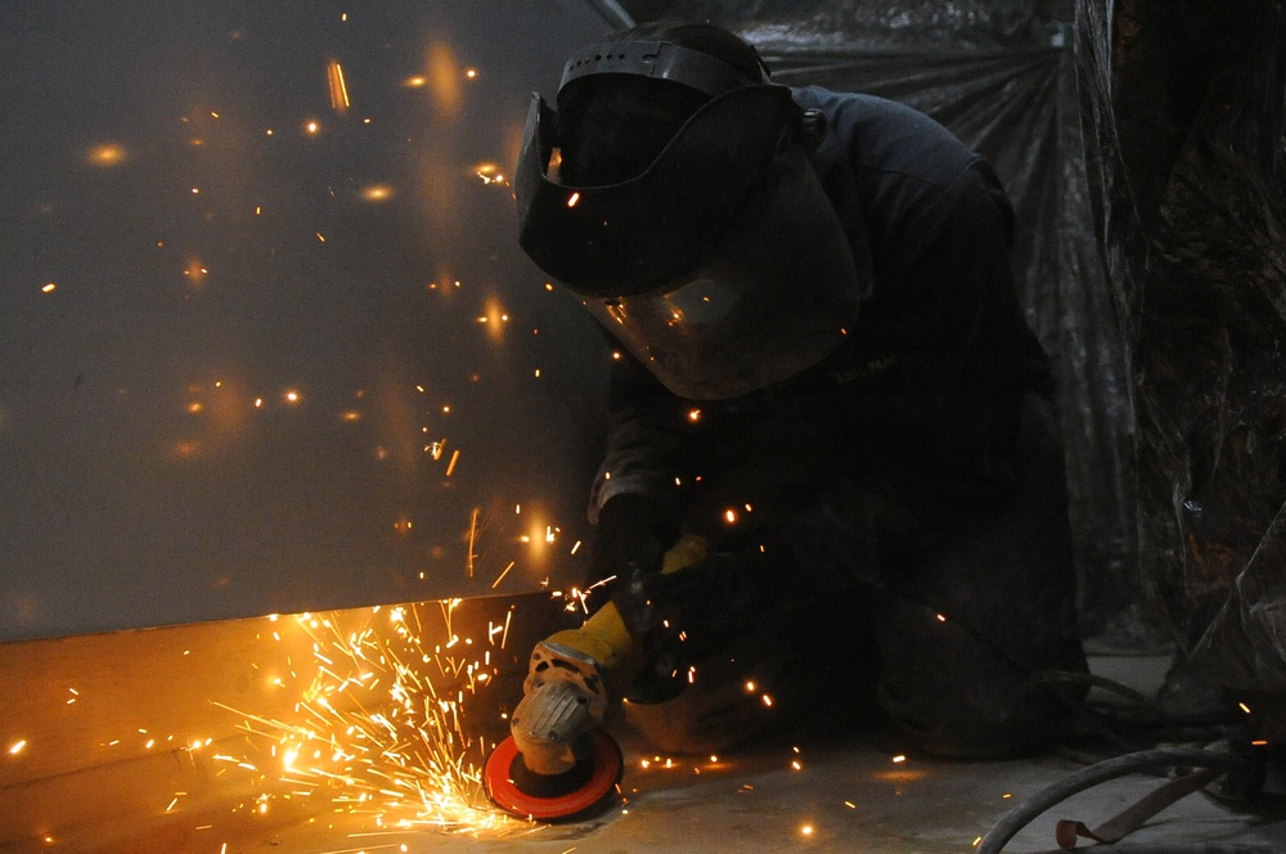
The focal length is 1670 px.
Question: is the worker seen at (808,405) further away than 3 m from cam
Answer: no

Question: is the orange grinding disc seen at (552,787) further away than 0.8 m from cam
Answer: yes

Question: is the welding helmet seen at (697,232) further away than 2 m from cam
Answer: no

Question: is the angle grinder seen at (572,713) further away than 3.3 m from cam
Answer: no

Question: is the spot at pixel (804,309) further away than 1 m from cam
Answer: yes

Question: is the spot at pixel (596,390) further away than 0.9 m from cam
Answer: yes

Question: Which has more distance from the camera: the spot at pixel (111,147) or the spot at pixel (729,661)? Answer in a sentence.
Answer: Of the spot at pixel (729,661) and the spot at pixel (111,147), the one with the larger depth is the spot at pixel (729,661).

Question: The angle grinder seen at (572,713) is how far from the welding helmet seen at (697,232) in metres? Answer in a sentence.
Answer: The welding helmet seen at (697,232) and the angle grinder seen at (572,713) sit about 0.4 m from each other.

